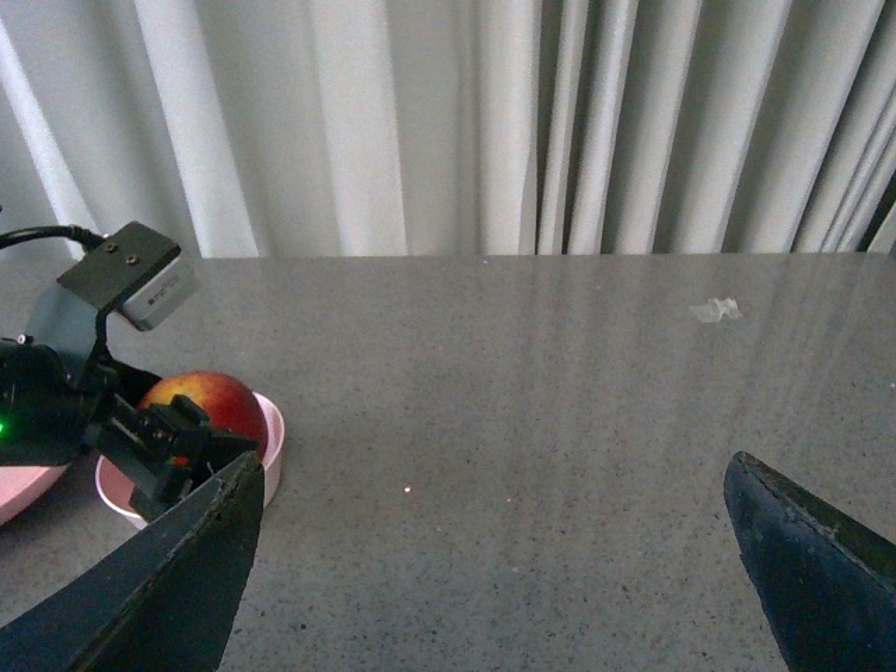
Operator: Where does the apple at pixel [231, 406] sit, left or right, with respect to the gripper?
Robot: The answer is left.
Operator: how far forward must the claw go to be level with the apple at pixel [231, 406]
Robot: It's 8.1 in.
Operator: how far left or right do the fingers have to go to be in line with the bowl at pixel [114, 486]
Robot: Just about 8.7 in left.
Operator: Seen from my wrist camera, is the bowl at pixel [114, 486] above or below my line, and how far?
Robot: Go 7.3 in down.
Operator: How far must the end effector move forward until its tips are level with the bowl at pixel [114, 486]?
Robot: Something like 7.1 in.
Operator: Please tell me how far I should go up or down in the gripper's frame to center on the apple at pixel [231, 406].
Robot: Go 5.5 in down.
